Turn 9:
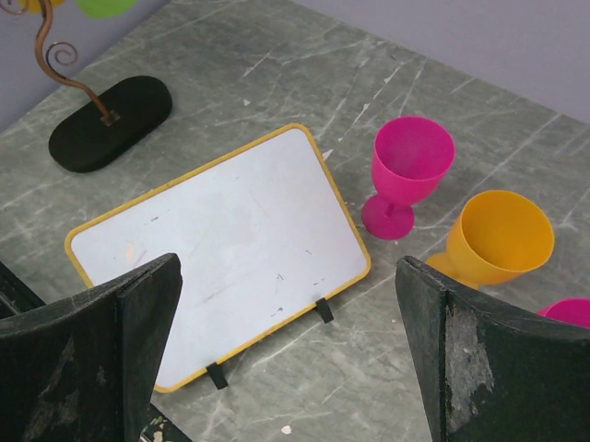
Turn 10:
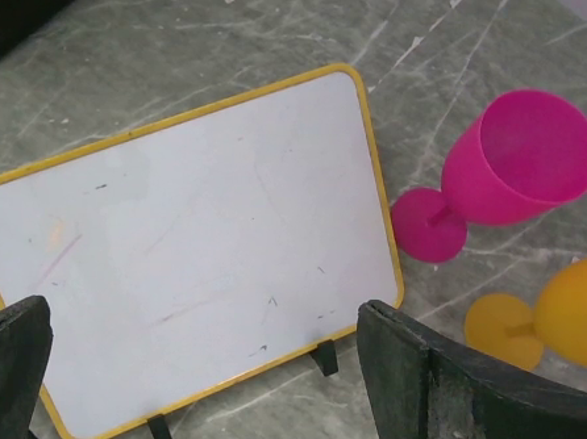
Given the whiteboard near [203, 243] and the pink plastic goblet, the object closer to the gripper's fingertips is the whiteboard.
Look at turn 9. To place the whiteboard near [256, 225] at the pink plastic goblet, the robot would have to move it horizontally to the right in the image.
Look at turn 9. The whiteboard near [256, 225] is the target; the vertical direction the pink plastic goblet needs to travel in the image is down.
